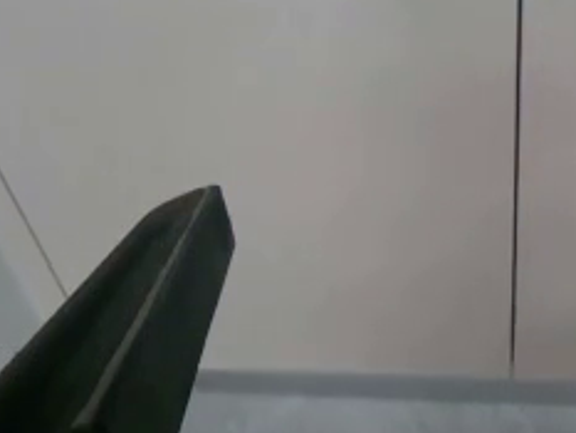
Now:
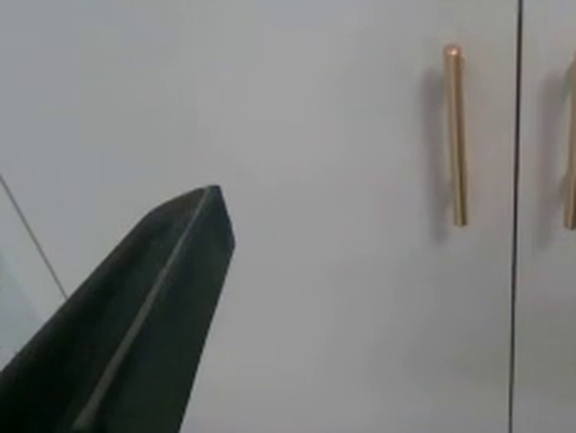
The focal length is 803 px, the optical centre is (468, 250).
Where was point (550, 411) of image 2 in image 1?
[563, 253]
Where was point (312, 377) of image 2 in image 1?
[270, 206]
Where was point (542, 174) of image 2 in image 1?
out of view
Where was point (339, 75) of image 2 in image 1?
out of view
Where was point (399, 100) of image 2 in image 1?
out of view
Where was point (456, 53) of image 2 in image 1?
out of view
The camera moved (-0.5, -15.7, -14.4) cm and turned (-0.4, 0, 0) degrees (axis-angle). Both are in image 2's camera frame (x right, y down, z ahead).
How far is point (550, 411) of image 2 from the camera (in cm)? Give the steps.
In image 1: (563, 253)
Lens distortion: small
With the camera's turn undone = (563, 253) rotated by (0.4, 0, 0) degrees = (563, 247)
Disparity in y = 247 - 411 = -164 px
Pixels from centre = 247 - 250 = -3 px
Depth = (focal length * move down - pixels from centre * move ahead) / disparity = (803 * (-15.7) - (-3) * (-14.4)) / (-164) = (-12607.1 - 43.2) / (-164) = -12650.3 / (-164) = 77.1 cm
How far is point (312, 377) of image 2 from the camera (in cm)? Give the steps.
In image 1: (270, 206)
Lens distortion: small
With the camera's turn undone = (270, 206) rotated by (0.4, 0, 0) degrees = (270, 200)
Disparity in y = 200 - 377 = -177 px
Pixels from centre = 200 - 250 = -50 px
Depth = (focal length * move down - pixels from centre * move ahead) / disparity = (803 * (-15.7) - (-50) * (-14.4)) / (-177) = (-12607.1 - 720) / (-177) = -13327.1 / (-177) = 75.3 cm
